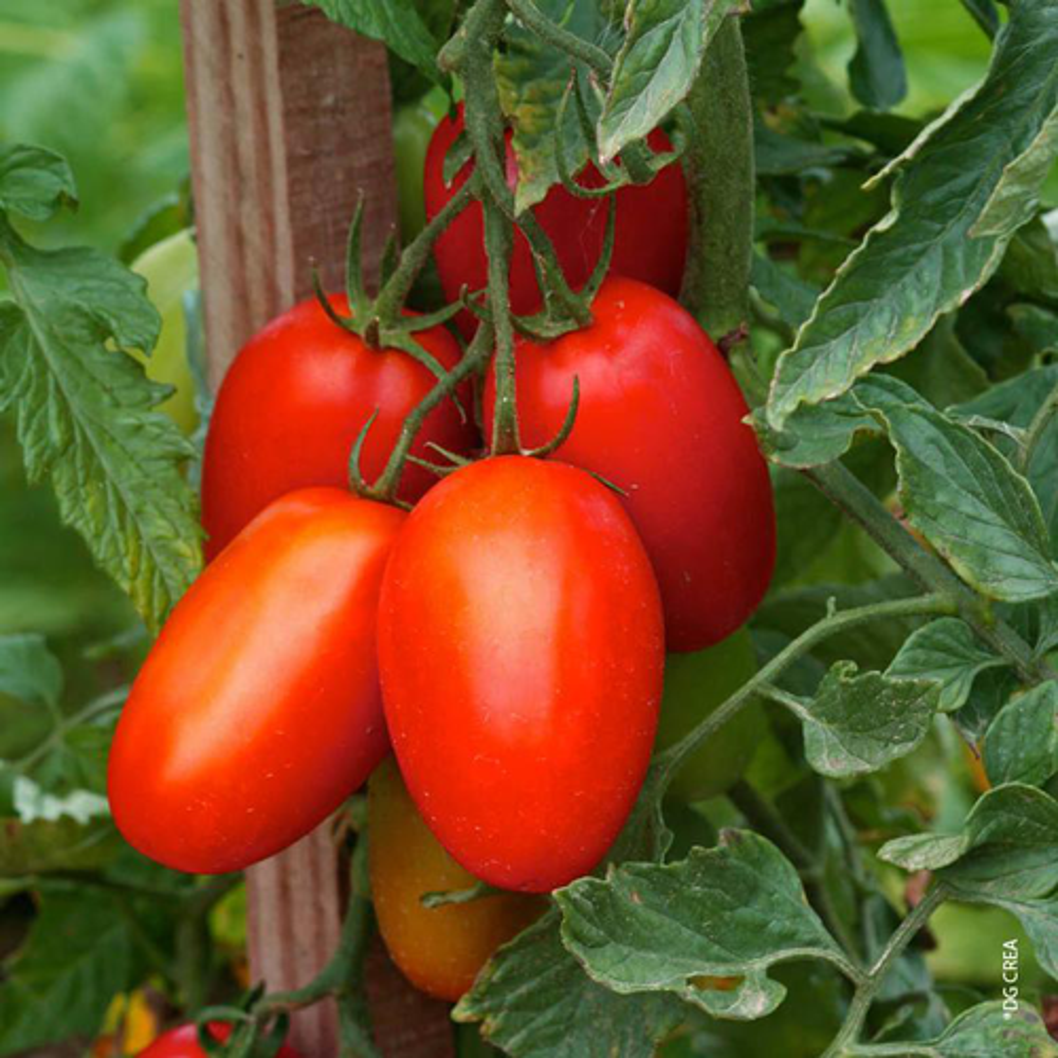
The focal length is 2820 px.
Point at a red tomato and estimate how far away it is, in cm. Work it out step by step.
Location: (523, 669)
Edges: (511, 458), (532, 889)
Span in pixels = √((532 − 511)² + (889 − 458)²) = 432 px
True span ≈ 7.8 cm
Depth = focal length × true span / span in pixels = 2820 × 7.8 / 432 = 50.9 cm
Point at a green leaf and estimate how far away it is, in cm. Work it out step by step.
Location: (697, 925)
Edges: (563, 927), (822, 923)
Span in pixels = √((822 − 563)² + (927 − 923)²) = 259 px
True span ≈ 4.7 cm
Depth = focal length × true span / span in pixels = 2820 × 4.7 / 259 = 51.2 cm
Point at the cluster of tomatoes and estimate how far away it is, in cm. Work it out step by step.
Location: (453, 589)
Edges: (238, 868), (682, 176)
Span in pixels = √((682 − 238)² + (868 − 176)²) = 822 px
True span ≈ 15.5 cm
Depth = focal length × true span / span in pixels = 2820 × 15.5 / 822 = 53.2 cm
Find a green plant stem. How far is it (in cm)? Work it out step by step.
Location: (722, 187)
Edges: (718, 339), (731, 17)
Span in pixels = √((731 − 718)² + (339 − 17)²) = 322 px
True span ≈ 6.6 cm
Depth = focal length × true span / span in pixels = 2820 × 6.6 / 322 = 57.8 cm
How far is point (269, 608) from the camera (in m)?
0.529
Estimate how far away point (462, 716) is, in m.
0.504
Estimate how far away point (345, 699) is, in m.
0.530
